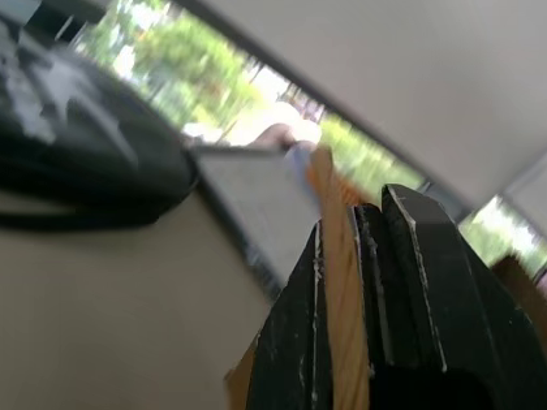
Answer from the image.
The picture puts point (x=133, y=100) at a depth of 49.6 cm.
Point (x=401, y=238) has a depth from the camera of 7.1 cm.
The vector from point (x=133, y=100) to point (x=301, y=348) has a length of 46.8 cm.
From the camera, point (x=119, y=167) is more distant than point (x=371, y=220) by 32.8 cm.
The distance from the camera to point (x=193, y=1) comes out to 73.7 cm.
From the viewpoint of this photo, point (x=74, y=236) is 36.2 cm away.
The distance from the camera to point (x=301, y=348) is 6.2 cm.
